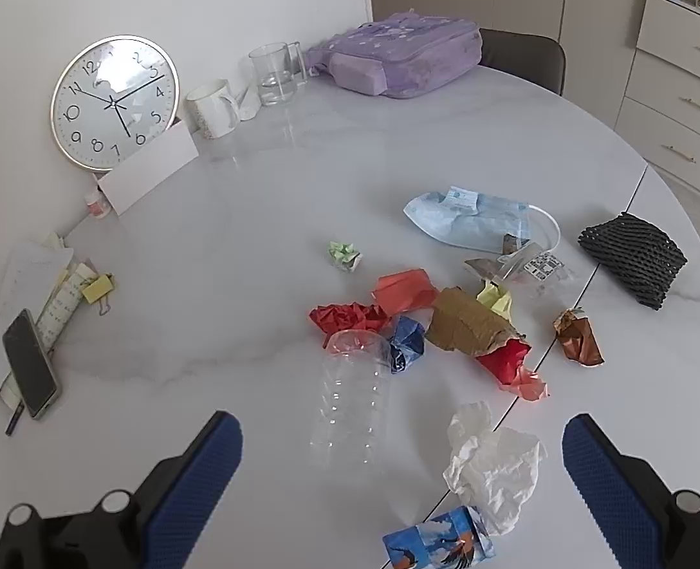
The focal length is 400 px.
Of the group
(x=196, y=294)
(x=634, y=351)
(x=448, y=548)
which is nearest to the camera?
(x=448, y=548)

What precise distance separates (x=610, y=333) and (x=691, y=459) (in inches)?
6.47

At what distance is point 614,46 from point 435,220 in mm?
1724

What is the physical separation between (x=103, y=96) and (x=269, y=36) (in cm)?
38.7

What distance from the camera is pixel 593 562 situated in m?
0.224

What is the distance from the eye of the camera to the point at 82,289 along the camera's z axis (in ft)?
1.589

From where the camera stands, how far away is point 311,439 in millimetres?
340

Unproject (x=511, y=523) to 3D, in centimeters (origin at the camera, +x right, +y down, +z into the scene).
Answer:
(11.8, 18.1, 24.2)

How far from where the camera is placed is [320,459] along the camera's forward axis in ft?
1.074

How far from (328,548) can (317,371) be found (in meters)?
0.168

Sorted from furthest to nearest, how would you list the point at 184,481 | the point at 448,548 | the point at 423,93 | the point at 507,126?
the point at 423,93, the point at 507,126, the point at 448,548, the point at 184,481

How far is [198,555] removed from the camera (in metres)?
0.285

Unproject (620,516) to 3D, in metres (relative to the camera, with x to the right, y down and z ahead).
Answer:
(0.059, 0.052, 0.062)

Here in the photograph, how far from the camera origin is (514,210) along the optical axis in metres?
0.411

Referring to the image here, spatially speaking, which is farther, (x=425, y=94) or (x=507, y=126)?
(x=425, y=94)

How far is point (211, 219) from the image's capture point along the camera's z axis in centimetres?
55.3

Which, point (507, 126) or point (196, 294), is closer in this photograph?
point (196, 294)

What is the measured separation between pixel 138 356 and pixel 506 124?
0.653 metres

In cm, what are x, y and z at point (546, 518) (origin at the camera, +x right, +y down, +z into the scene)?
(16.0, 19.5, 25.9)

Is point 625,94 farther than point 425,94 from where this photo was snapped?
Yes

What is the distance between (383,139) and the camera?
60.6 cm

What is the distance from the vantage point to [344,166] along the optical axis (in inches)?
22.65

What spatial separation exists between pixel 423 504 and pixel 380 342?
0.488 feet
